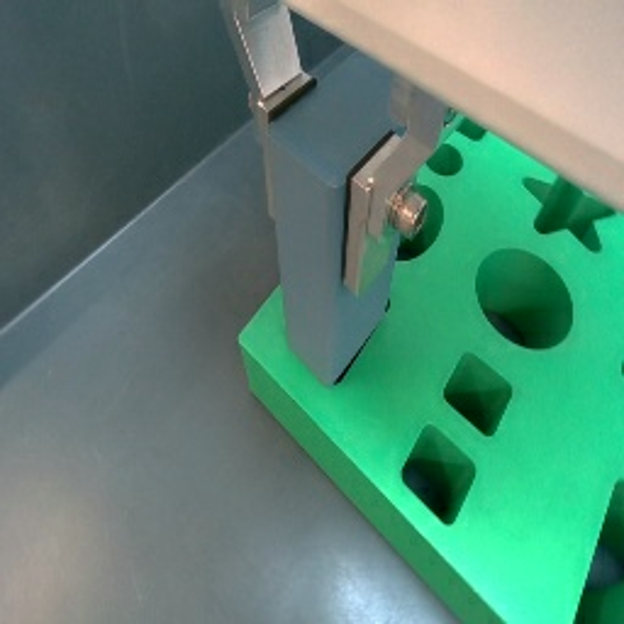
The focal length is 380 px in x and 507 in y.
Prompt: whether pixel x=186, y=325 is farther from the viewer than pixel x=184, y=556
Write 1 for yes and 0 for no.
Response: 1

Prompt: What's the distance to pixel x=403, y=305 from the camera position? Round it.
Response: 8 in.

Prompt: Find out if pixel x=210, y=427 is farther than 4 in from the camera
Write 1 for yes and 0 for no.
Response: 1

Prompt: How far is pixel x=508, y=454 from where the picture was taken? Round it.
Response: 7 in.

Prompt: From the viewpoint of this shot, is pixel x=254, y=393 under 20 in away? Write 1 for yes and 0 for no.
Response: 1

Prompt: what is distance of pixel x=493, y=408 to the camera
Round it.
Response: 8 in.

